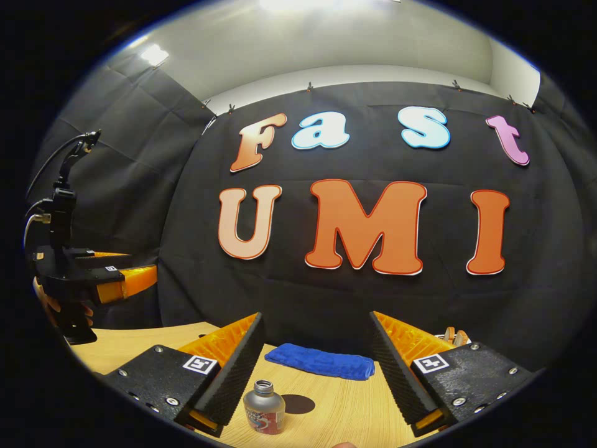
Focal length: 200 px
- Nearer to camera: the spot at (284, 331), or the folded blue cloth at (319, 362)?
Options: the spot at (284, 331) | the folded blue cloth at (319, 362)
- the folded blue cloth at (319, 362)
